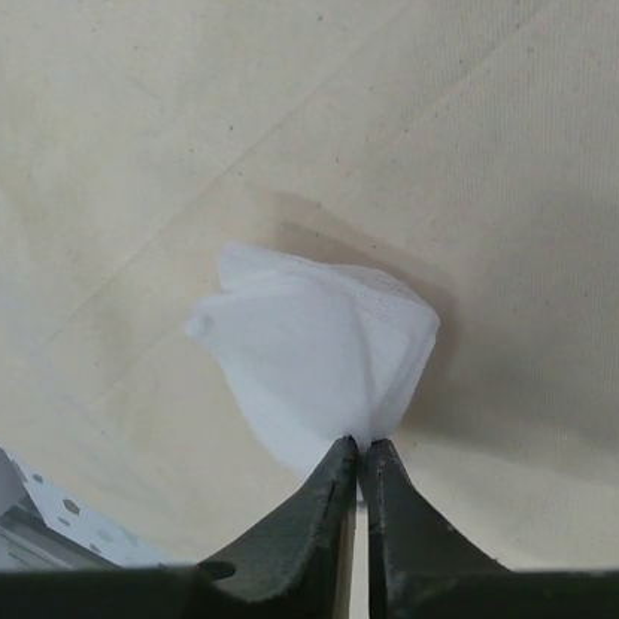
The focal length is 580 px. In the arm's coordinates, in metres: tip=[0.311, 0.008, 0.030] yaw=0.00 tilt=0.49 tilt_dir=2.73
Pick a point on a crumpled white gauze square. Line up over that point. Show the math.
Crumpled white gauze square: pixel (321, 361)
Going straight down, the gripper lands at: (390, 410)
Error right in the image ≈ -0.012 m
Error up in the image ≈ 0.023 m
Image right, in the arm's axes = (cos(yaw), sin(yaw)) = (cos(0.00), sin(0.00)) = (1.000, 0.000)
Image up, in the arm's axes = (-sin(yaw), cos(yaw)) = (0.000, 1.000)
Move = error right * image right + error up * image up = -0.012 * (1.000, 0.000) + 0.023 * (0.000, 1.000) = (-0.012, 0.023) m
Target = tip + move = (0.311, 0.008) + (-0.012, 0.023) = (0.299, 0.031) m
Distance to move = sqrt((-0.012)^2 + 0.023^2) = 0.026 m
Lined up already (within 0.02 m)? 0.026 >= 0.02, so no
